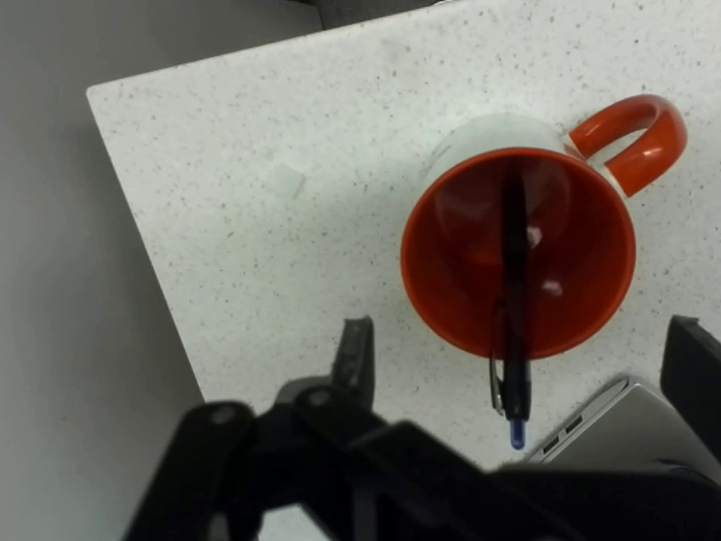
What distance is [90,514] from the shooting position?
0.362 meters

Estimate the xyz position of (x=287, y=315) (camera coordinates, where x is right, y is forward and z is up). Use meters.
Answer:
(-0.043, 0.332, -0.027)

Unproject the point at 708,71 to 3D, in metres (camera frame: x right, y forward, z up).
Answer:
(0.160, 0.242, 0.092)

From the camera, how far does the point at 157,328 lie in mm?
423

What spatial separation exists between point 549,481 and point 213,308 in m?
0.277

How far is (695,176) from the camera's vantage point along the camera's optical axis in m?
0.259

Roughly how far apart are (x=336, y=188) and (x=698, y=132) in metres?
0.182

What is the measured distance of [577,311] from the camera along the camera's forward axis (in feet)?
0.686

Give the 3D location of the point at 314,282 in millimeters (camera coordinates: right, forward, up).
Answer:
(-26, 321, -7)

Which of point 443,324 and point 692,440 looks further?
point 692,440

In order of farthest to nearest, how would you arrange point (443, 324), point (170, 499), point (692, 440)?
1. point (692, 440)
2. point (443, 324)
3. point (170, 499)

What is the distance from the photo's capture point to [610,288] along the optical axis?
0.197 meters

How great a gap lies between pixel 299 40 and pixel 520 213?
0.138m

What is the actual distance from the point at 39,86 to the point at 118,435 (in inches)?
9.02

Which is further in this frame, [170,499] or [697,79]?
[697,79]

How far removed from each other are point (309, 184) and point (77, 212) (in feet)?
0.567

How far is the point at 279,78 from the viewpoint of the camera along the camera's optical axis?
0.927 feet

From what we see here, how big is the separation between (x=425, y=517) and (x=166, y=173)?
10.85 inches

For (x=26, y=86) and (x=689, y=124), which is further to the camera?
(x=26, y=86)

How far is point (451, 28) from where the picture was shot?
257 millimetres

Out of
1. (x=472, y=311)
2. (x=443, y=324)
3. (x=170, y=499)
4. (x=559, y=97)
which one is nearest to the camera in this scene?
(x=170, y=499)

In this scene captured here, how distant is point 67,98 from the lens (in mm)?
380

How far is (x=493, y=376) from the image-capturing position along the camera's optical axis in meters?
0.198
